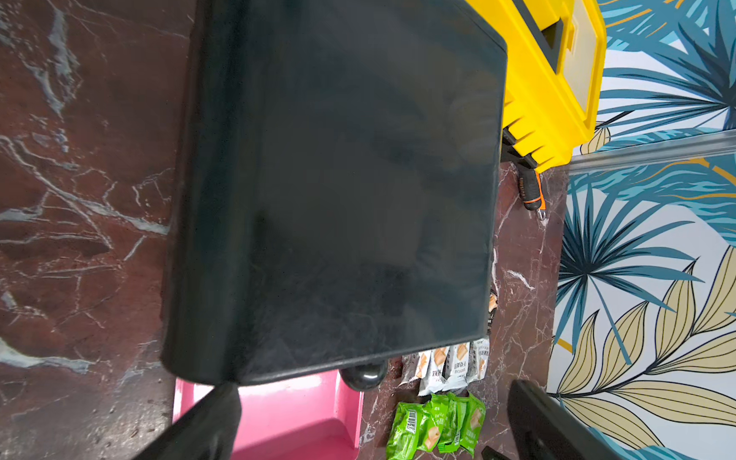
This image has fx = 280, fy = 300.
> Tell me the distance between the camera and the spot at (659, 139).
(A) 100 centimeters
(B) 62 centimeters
(B)
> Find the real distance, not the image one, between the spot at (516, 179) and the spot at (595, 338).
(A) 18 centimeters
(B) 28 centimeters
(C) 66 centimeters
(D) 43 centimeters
(D)
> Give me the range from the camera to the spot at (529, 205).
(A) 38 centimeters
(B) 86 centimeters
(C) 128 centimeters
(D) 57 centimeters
(D)
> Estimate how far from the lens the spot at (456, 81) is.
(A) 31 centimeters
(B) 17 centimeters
(B)
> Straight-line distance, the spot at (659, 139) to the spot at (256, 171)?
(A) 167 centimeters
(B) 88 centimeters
(B)
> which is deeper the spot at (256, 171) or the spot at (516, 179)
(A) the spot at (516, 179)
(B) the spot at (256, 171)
(A)
